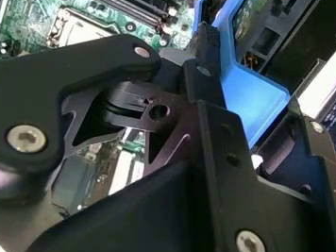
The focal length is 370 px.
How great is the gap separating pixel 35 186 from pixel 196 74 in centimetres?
5.8

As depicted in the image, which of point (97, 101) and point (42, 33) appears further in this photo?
point (42, 33)

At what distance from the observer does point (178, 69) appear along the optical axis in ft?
0.38

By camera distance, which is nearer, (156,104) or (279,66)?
(156,104)

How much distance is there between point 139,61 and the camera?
0.339 feet

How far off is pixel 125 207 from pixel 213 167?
0.76 inches

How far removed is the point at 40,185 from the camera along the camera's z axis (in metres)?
0.07

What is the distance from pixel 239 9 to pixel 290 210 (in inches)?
3.70

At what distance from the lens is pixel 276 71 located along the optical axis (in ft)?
0.42

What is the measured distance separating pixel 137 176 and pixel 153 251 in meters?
0.42

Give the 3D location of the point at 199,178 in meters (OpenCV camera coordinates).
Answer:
(0.007, 0.011, 0.078)

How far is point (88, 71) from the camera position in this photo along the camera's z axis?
0.09 meters

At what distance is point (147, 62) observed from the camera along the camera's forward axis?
0.342 feet

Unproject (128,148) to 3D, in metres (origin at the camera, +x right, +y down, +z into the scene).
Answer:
(-0.051, 0.029, 0.511)

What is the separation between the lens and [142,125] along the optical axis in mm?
108

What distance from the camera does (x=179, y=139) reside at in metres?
0.10

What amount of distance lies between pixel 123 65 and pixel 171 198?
40 mm

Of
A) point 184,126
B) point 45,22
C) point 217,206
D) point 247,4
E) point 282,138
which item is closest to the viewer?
point 217,206

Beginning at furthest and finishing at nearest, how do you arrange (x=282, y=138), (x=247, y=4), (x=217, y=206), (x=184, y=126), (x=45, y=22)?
1. (x=45, y=22)
2. (x=247, y=4)
3. (x=282, y=138)
4. (x=184, y=126)
5. (x=217, y=206)

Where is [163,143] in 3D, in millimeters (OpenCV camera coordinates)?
(-1, 5, 111)

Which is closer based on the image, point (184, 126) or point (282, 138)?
point (184, 126)

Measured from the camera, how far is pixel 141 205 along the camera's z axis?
0.237 ft
